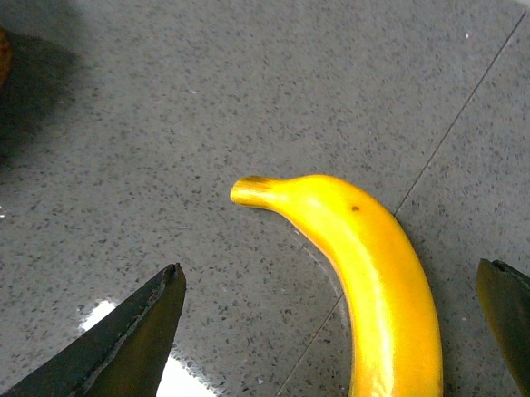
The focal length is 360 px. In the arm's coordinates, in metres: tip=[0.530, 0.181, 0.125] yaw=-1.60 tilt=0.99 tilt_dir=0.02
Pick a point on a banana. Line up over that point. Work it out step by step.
Banana: pixel (396, 364)
Going straight down, the gripper lands at: (316, 316)
Offset right in the image: about 0.031 m
Offset up in the image: about -0.022 m
Image right, in the arm's axes = (cos(yaw), sin(yaw)) = (cos(-1.60), sin(-1.60)) = (-0.029, -1.000)
Image up, in the arm's axes = (-sin(yaw), cos(yaw)) = (1.000, -0.029)
Move = offset right * image right + offset up * image up = 0.031 * (-0.029, -1.000) + (-0.022) * (1.000, -0.029) = (-0.023, -0.030) m
Goal = tip + move = (0.530, 0.181) + (-0.023, -0.030) = (0.507, 0.151) m
Distance to move = sqrt((-0.023)^2 + (-0.030)^2) = 0.038 m
Lined up before the move (within 0.02 m)? 0.038 >= 0.02, so no
